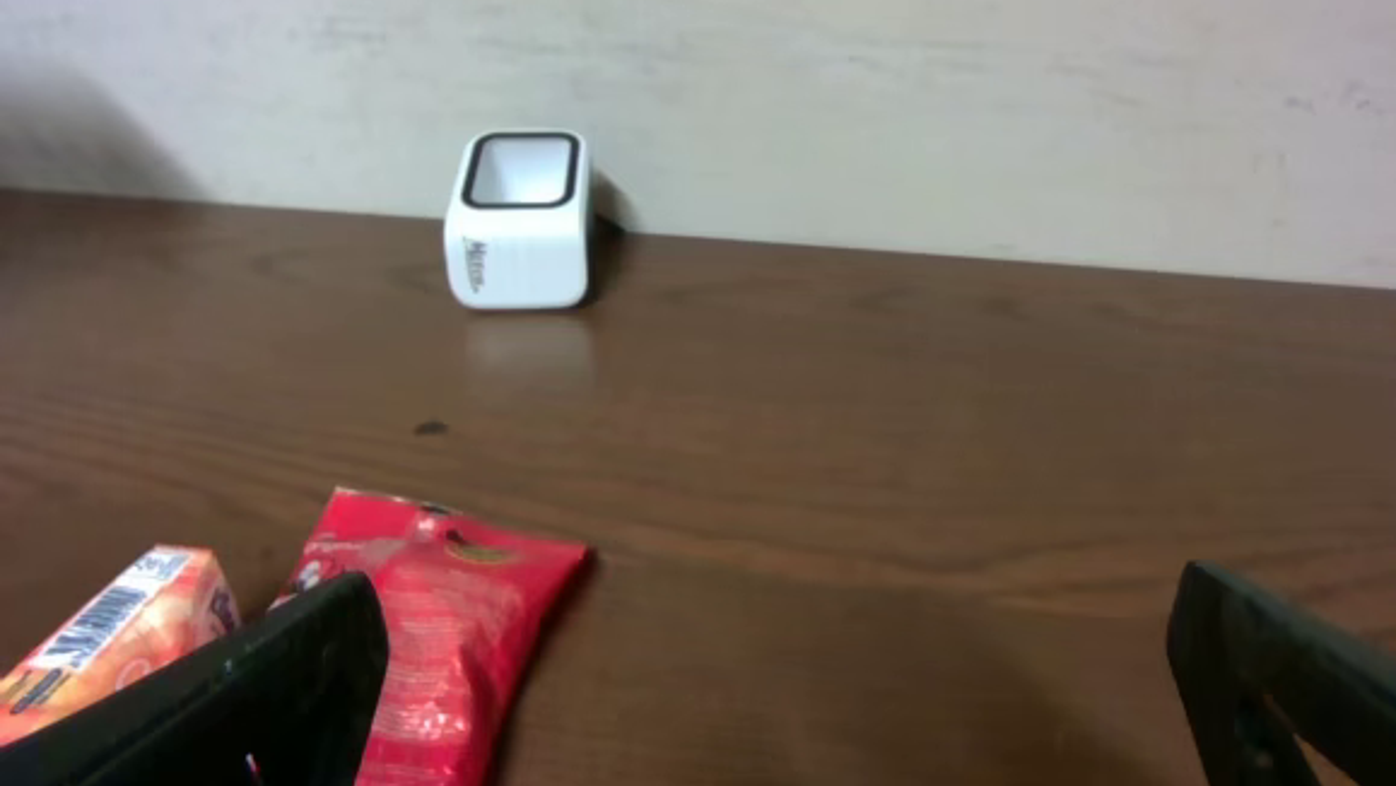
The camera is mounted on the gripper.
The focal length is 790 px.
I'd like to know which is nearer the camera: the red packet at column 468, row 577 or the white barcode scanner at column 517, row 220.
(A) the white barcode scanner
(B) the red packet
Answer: (B) the red packet
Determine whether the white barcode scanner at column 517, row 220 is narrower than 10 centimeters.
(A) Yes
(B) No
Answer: (A) Yes
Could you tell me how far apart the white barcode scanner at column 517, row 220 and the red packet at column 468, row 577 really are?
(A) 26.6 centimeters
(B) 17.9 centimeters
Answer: (A) 26.6 centimeters
